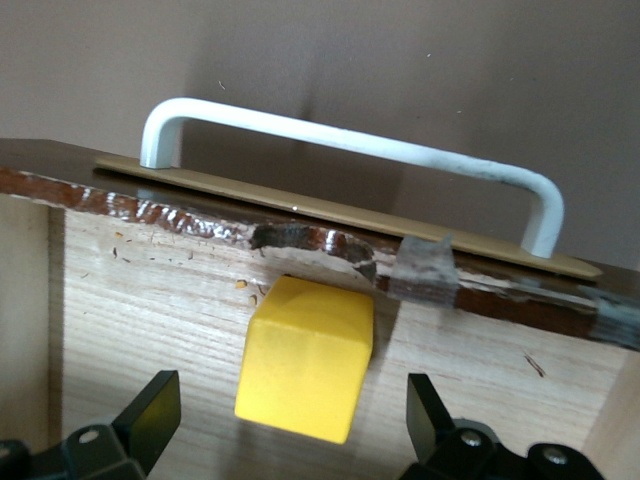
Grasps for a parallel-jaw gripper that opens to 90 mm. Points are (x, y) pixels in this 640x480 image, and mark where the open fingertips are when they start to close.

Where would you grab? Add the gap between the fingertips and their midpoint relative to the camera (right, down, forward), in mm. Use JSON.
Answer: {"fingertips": [[237, 326], [385, 363]], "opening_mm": 72, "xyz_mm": [-6, 49, 184]}

